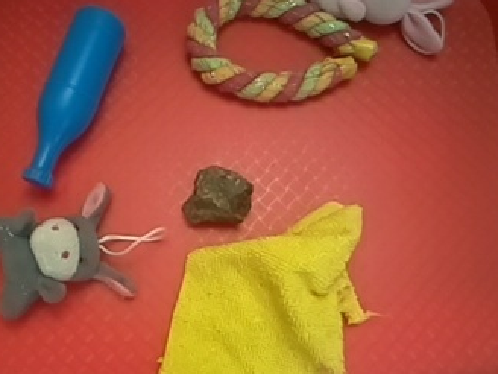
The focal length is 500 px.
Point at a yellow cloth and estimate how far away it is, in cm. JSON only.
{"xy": [263, 312], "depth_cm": 26.7}
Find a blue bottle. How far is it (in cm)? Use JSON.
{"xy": [75, 93], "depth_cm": 26.5}
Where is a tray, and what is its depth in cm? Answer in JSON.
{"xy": [474, 164], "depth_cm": 28.9}
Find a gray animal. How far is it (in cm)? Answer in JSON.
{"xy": [53, 256], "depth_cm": 24.9}
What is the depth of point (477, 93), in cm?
29.3
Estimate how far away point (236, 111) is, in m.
0.292
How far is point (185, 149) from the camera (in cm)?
28.9
